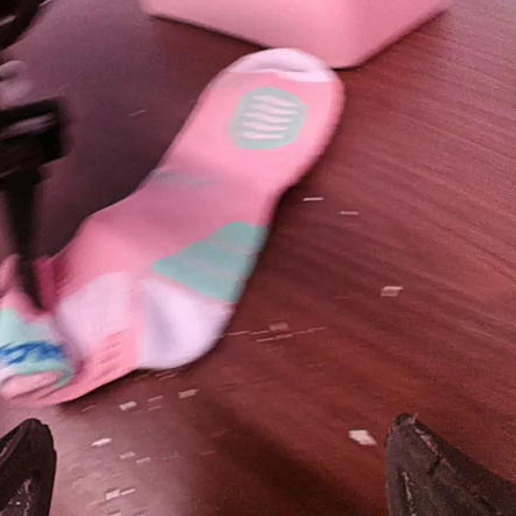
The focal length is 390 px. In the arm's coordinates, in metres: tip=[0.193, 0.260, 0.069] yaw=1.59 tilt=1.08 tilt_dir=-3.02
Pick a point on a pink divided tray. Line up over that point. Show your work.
Pink divided tray: pixel (338, 12)
Going straight down, the gripper lands at: (249, 462)
Error right in the image ≈ 0.090 m
Error up in the image ≈ 0.245 m
Image right, in the arm's axes = (cos(yaw), sin(yaw)) = (cos(1.59), sin(1.59)) = (-0.019, 1.000)
Image up, in the arm's axes = (-sin(yaw), cos(yaw)) = (-1.000, -0.019)
Move = error right × image right + error up × image up = 0.090 × (-0.019, 1.000) + 0.245 × (-1.000, -0.019) = (-0.247, 0.085) m
Goal = tip + move = (0.193, 0.260) + (-0.247, 0.085) = (-0.054, 0.345) m
Distance to move = √((-0.247)² + 0.085²) = 0.261 m
Lined up before the move (within 0.02 m)? 0.261 ≥ 0.02, so no
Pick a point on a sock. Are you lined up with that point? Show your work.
Sock: pixel (145, 287)
Going straight down, the gripper lands at: (249, 462)
Error right in the image ≈ -0.042 m
Error up in the image ≈ 0.080 m
Image right, in the arm's axes = (cos(yaw), sin(yaw)) = (cos(1.59), sin(1.59)) = (-0.019, 1.000)
Image up, in the arm's axes = (-sin(yaw), cos(yaw)) = (-1.000, -0.019)
Move = error right × image right + error up × image up = -0.042 × (-0.019, 1.000) + 0.080 × (-1.000, -0.019) = (-0.079, -0.044) m
Goal = tip + move = (0.193, 0.260) + (-0.079, -0.044) = (0.114, 0.216) m
Distance to move = √((-0.079)² + (-0.044)²) = 0.090 m
Lined up (within 0.02 m)? 0.090 ≥ 0.02, so no
